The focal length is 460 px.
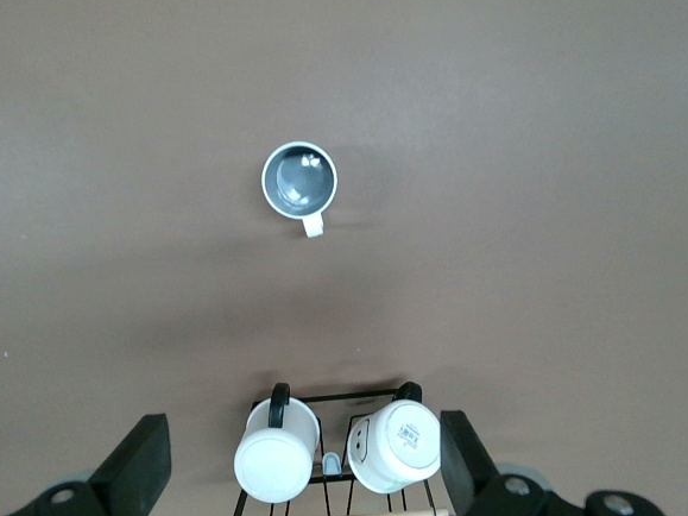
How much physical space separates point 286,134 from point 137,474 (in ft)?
1.655

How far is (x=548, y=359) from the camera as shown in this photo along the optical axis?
643 millimetres

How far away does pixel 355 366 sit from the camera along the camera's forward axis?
644 mm

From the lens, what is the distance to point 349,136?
22.89 inches

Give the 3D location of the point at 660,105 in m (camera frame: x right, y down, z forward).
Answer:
(0.396, -0.192, 0.576)

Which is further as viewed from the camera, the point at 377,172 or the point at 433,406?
the point at 433,406

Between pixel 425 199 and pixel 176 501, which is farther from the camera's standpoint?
pixel 176 501

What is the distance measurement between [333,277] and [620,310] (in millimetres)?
395

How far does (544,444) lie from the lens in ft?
2.197

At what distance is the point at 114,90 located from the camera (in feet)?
1.860

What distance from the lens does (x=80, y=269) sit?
61.4 centimetres

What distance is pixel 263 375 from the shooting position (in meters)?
0.646

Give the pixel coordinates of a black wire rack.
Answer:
[334,452]

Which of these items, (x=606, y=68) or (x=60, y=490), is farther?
(x=606, y=68)

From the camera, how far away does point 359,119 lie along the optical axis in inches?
22.73

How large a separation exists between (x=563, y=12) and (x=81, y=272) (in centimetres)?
70.2

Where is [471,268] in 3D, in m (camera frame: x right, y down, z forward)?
(0.169, 0.013, 0.617)

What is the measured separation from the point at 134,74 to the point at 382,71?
0.308 metres
